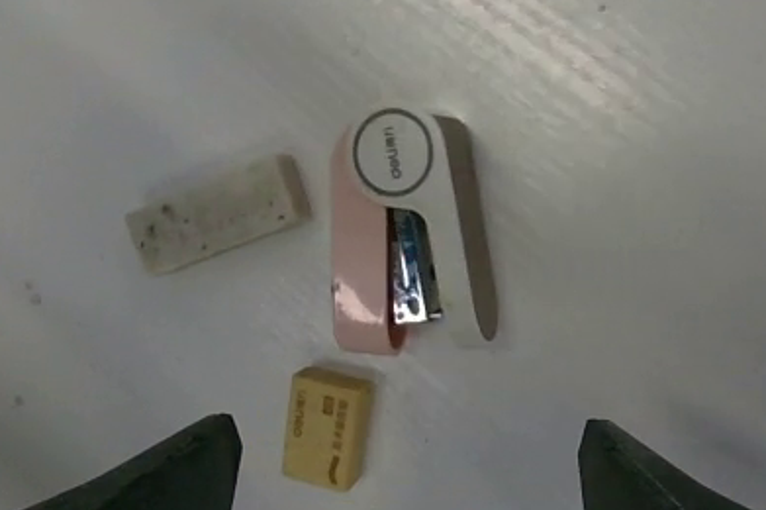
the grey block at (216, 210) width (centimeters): 2.1
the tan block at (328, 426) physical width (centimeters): 2.4
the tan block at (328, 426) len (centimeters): 3.5
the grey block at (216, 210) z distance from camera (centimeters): 22.1
